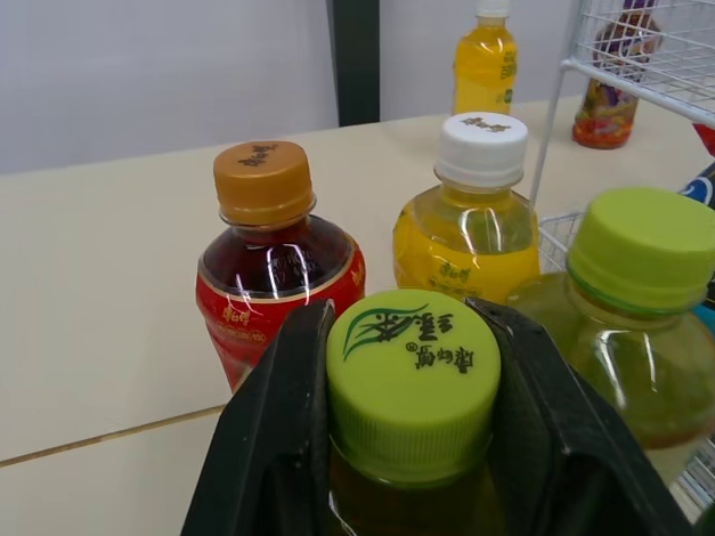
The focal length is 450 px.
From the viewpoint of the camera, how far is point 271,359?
2.80 inches

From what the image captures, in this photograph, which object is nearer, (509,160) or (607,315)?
(607,315)

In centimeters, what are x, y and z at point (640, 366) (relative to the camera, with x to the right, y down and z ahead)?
(6.5, 2.3, 10.1)

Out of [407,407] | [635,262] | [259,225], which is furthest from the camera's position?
[259,225]

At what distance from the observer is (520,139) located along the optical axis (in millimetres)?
143

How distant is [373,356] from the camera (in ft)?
0.251

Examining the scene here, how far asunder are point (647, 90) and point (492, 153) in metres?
0.098

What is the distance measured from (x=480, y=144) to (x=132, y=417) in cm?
23.1

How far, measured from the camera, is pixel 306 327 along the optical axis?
8.0 centimetres

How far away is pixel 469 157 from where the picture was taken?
144 mm

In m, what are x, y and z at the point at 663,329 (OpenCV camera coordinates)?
(0.071, 0.014, 0.103)

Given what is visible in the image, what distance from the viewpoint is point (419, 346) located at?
0.255 feet

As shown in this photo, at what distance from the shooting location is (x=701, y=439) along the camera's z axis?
0.104m

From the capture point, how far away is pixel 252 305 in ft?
0.457

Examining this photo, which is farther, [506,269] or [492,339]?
[506,269]

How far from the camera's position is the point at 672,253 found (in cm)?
9.0

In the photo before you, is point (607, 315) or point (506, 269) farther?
point (506, 269)

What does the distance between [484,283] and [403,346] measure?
0.278ft

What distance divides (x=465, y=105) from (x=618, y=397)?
0.397 m

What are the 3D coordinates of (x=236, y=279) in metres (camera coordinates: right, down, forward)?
(-0.038, 0.004, 0.142)

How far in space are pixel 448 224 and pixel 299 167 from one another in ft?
0.186

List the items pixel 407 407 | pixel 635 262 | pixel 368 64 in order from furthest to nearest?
pixel 368 64 → pixel 635 262 → pixel 407 407

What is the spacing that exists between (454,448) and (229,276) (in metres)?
0.096
